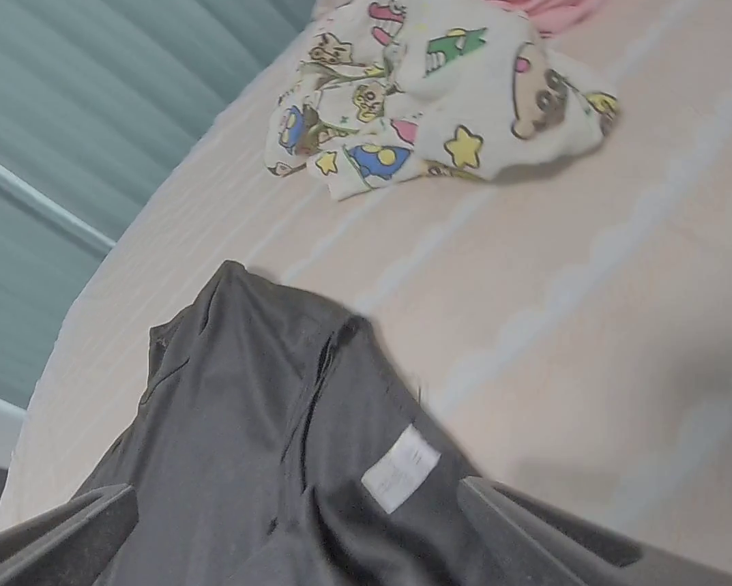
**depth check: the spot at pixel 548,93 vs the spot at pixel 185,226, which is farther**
The spot at pixel 185,226.

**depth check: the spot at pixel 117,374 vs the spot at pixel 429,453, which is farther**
The spot at pixel 117,374.

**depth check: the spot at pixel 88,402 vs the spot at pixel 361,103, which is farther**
The spot at pixel 88,402.

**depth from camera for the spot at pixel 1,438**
1403 millimeters.

